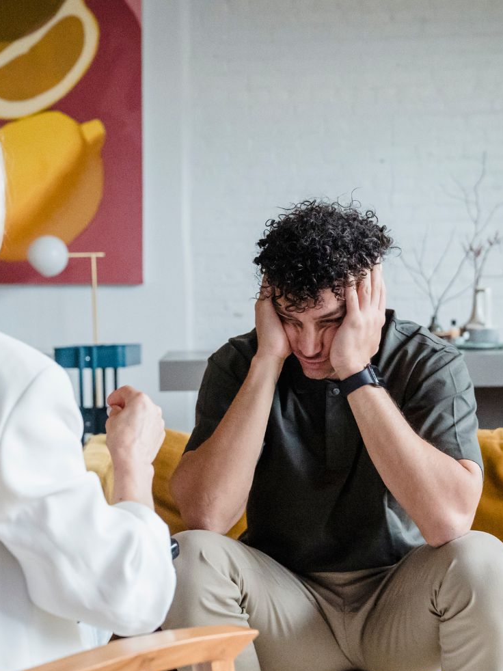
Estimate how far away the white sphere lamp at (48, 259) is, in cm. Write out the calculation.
Opposite edges: (26, 256), (69, 256)
True size: about 20.7 cm
Apparent size = 69 - 26 = 43 px
Focal length: about 830 px
Distance = focal length * true size / apparent size = 830 * 20.7 / 43 = 399.6 cm
